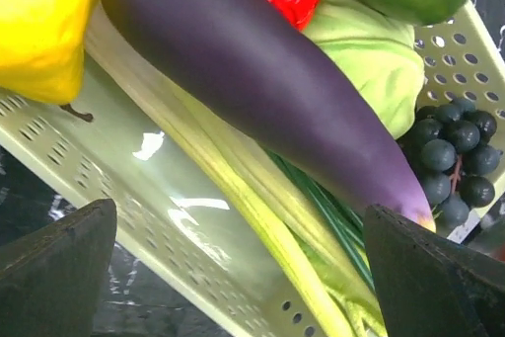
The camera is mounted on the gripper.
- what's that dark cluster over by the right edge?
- it's a bunch of dark grapes.
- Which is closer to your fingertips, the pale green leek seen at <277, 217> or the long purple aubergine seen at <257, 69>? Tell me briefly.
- The long purple aubergine is the closer one.
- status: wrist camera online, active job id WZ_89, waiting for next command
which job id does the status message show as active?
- the active job id is WZ_89.
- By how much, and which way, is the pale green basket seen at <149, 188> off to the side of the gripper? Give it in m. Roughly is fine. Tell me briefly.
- Something like 0.06 m left.
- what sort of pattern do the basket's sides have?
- rows of small holes
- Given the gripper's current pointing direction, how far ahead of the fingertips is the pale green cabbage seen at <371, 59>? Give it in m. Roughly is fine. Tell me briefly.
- About 0.09 m along the axis.
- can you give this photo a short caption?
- gripper over a basket of produce
